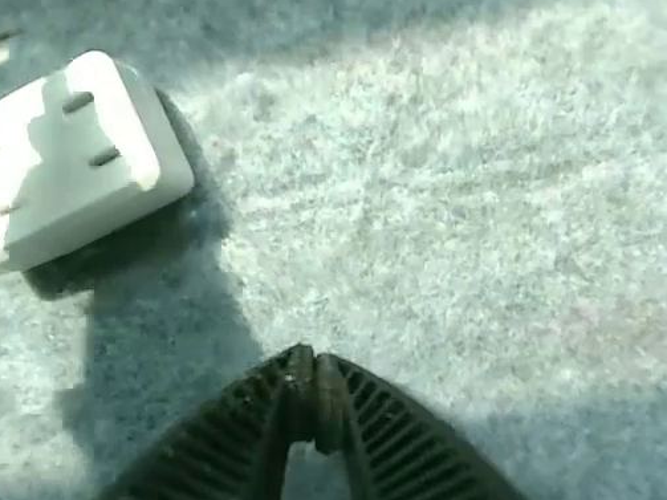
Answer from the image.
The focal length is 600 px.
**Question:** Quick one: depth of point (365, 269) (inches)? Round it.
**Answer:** Around 5 in

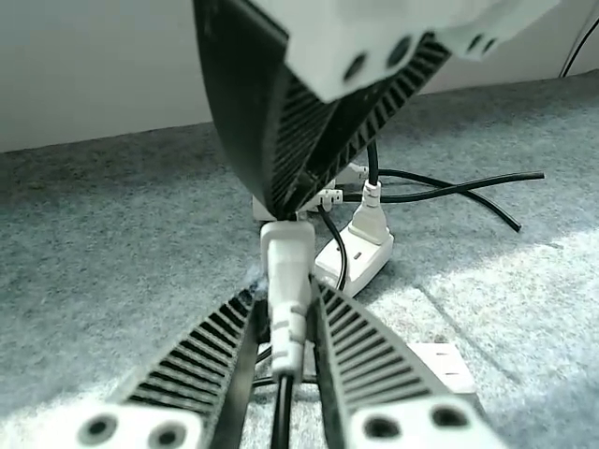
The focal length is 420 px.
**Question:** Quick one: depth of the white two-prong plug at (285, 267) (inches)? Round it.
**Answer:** Around 5 in

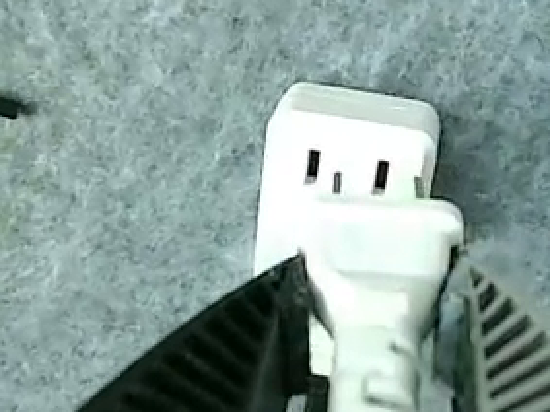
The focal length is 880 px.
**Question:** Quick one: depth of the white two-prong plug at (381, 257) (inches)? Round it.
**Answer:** Around 5 in

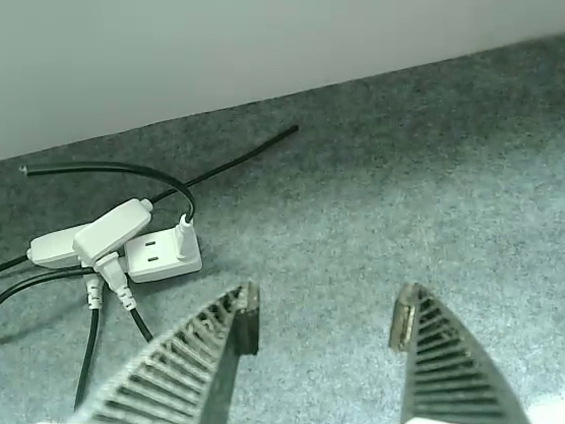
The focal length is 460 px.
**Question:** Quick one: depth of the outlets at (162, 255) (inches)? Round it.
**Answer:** Around 13 in

